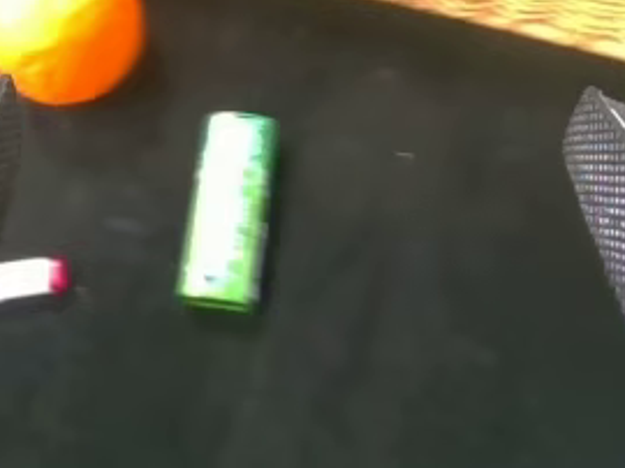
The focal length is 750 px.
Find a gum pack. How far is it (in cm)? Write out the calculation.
Pixel: (225, 207)
Edges: (216, 309), (244, 112)
Span in pixels = sqrt((244 - 216)**2 + (309 - 112)**2) = 199 px
True span ~ 8.4 cm
Depth = focal length * true span / span in pixels = 750 * 8.4 / 199 = 31.7 cm
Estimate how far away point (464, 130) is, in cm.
33.0
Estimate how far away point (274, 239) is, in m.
0.322
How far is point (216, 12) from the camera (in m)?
0.371
